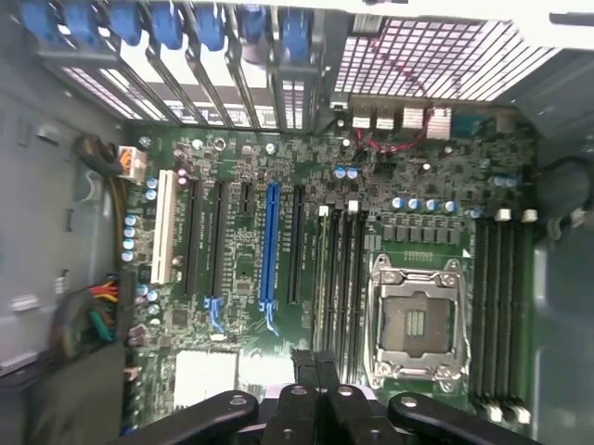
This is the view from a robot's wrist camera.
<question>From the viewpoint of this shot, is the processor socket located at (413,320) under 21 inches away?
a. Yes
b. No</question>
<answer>a</answer>
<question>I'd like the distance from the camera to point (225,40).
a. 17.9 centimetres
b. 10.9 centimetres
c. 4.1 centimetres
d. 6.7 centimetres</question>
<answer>a</answer>
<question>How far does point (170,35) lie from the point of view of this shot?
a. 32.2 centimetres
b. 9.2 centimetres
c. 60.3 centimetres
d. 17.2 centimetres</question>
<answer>d</answer>
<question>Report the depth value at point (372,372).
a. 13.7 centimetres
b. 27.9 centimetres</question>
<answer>b</answer>
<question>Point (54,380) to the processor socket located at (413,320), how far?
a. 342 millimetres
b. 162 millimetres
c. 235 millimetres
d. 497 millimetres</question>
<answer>c</answer>
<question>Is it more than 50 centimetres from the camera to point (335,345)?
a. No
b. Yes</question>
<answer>a</answer>
